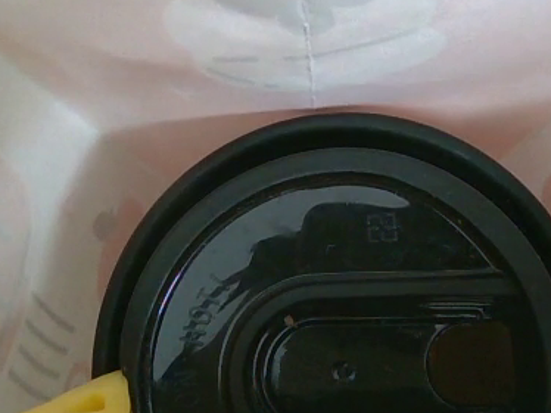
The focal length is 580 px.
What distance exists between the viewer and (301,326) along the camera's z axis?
0.088m

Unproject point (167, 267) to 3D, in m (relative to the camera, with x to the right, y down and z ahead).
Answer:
(-0.016, 0.009, 0.091)

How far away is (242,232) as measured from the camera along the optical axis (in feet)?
0.299

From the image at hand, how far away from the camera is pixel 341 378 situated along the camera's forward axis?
0.086m

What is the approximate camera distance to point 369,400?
85mm

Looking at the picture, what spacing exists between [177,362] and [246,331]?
0.44 inches

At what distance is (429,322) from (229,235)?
0.109ft

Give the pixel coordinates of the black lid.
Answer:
[346,351]

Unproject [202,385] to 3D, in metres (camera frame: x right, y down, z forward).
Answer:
(-0.010, 0.026, 0.087)

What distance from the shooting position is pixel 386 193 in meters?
0.089

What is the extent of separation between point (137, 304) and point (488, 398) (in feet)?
0.178

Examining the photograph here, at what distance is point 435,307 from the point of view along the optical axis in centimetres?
8.5

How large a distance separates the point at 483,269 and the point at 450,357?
0.047 ft

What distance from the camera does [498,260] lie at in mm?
85

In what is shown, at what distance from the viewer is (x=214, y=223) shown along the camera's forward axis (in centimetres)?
9.1
